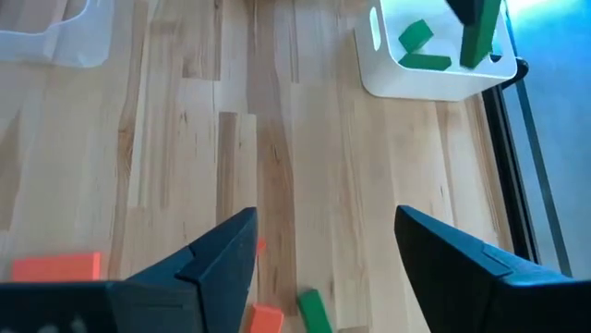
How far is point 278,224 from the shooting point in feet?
1.13

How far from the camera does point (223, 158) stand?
346 millimetres

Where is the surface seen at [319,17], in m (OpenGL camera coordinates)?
(0.024, 0.216, -0.434)

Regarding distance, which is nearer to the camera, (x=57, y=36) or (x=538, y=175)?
(x=57, y=36)

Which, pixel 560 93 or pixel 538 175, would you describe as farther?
pixel 560 93

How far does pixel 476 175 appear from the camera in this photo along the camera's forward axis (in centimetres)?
44.4

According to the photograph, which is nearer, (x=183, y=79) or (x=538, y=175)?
(x=183, y=79)

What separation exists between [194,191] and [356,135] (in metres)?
0.22

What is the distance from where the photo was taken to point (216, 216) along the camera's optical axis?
32.8 cm

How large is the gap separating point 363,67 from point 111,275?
0.39 meters

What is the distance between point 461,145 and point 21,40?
53.2 centimetres

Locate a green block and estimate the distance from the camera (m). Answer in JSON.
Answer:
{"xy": [312, 310], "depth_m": 0.319}

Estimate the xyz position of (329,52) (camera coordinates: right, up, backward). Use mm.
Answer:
(38, 161, -423)

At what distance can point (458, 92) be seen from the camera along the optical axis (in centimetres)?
42.8

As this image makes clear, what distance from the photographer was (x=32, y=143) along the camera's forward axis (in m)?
0.30

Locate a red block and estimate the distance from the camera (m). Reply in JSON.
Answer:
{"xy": [266, 318], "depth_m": 0.290}

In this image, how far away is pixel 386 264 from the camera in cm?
37.0

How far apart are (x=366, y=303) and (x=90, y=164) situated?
0.34 meters

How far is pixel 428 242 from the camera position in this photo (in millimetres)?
83
